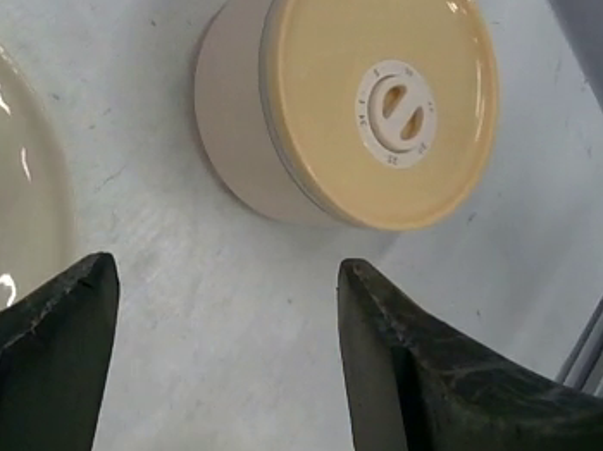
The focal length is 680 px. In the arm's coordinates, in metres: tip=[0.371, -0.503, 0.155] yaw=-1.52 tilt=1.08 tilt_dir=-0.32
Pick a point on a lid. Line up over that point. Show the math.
Lid: pixel (383, 85)
Where the gripper would land: (46, 261)
Offset right in the image ≈ 0.104 m
Offset up in the image ≈ 0.067 m
Image right, in the arm's axes = (cos(yaw), sin(yaw)) = (cos(-1.52), sin(-1.52)) = (0.051, -0.999)
Image up, in the arm's axes = (-sin(yaw), cos(yaw)) = (0.999, 0.051)
Move = offset right × image right + offset up × image up = 0.104 × (0.051, -0.999) + 0.067 × (0.999, 0.051) = (0.072, -0.100) m
Target = tip + move = (0.371, -0.503) + (0.072, -0.100) = (0.443, -0.603) m
Distance to move = √(0.072² + (-0.100)²) = 0.123 m
Lined up before the move (within 0.02 m)? 0.123 ≥ 0.02, so no
